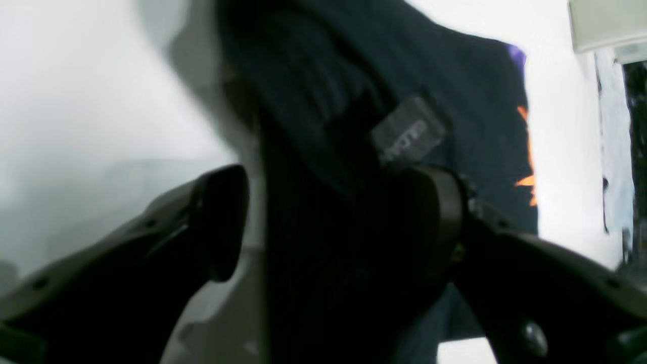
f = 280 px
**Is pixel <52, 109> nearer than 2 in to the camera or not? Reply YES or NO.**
NO

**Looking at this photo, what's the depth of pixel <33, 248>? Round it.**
3 in

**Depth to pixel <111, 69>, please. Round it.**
4 in

